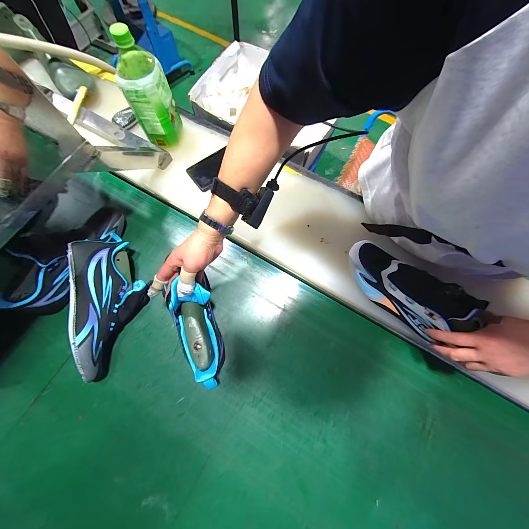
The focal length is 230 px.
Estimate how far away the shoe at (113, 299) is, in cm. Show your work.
Edges: (104, 239), (104, 378)
Actual size across the line of sight ~ 27.9 cm
Size in the image = 378 - 239 = 139 px
Depth = focal length * actual size / size in the image = 230 * 27.9 / 139 = 46.2 cm
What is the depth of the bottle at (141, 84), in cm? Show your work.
Edges: (113, 23), (175, 144)
Actual size across the line of sight ~ 29.2 cm
Size in the image = sqrt((175 - 113)**2 + (144 - 23)**2) = 136 px
Depth = focal length * actual size / size in the image = 230 * 29.2 / 136 = 49.4 cm
